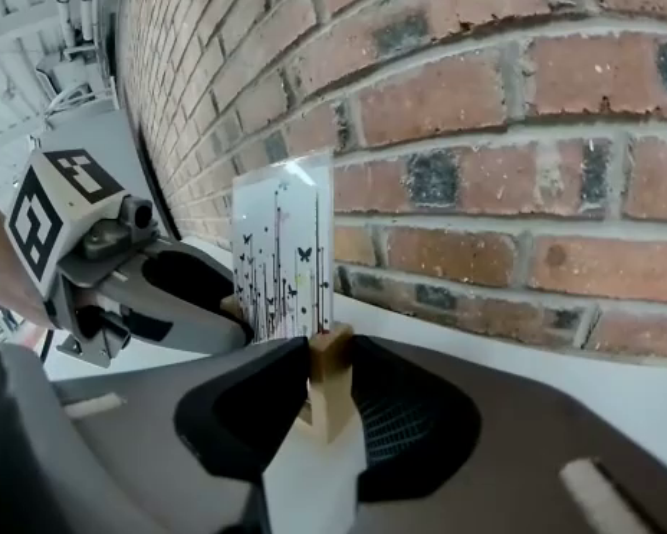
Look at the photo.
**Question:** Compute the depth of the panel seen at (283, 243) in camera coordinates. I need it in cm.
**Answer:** 11.9 cm

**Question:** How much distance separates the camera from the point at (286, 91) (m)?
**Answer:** 0.172 m

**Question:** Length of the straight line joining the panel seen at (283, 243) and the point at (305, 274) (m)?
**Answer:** 0.021 m

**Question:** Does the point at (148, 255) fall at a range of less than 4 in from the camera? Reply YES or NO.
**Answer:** NO

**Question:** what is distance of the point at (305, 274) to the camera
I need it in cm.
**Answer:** 11.8 cm

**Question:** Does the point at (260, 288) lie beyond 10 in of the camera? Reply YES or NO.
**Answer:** NO

